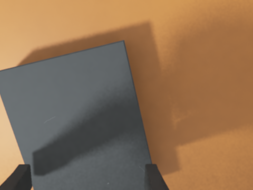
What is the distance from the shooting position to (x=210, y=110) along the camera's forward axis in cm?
18.8

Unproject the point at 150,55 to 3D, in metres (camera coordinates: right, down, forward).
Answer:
(0.019, -0.030, 0.178)

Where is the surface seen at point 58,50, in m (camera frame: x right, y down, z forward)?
(-0.051, -0.034, 0.176)

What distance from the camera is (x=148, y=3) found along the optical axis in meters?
0.170

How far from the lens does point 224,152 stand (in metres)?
0.197

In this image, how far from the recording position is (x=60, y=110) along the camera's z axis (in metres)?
0.151

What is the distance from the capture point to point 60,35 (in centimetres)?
17.3

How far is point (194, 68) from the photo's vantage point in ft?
0.593

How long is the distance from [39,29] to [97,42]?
0.145 ft

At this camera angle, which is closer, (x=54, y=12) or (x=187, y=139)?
(x=54, y=12)

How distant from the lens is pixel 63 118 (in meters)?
0.152

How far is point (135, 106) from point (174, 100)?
0.047 meters

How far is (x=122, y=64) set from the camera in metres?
0.145

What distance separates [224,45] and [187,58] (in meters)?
0.029

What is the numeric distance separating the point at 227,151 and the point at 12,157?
180 millimetres
